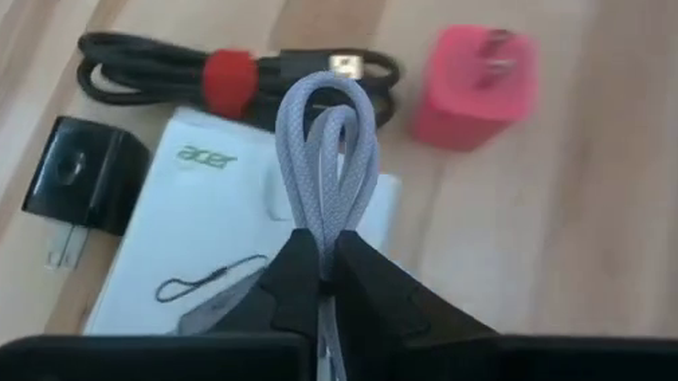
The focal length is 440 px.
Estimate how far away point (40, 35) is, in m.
0.21
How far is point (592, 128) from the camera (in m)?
0.18
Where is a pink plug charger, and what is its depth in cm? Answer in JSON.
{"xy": [478, 97], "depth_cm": 14.9}
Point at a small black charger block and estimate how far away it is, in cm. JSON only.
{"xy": [94, 162], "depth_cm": 15.8}
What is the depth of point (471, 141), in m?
0.17
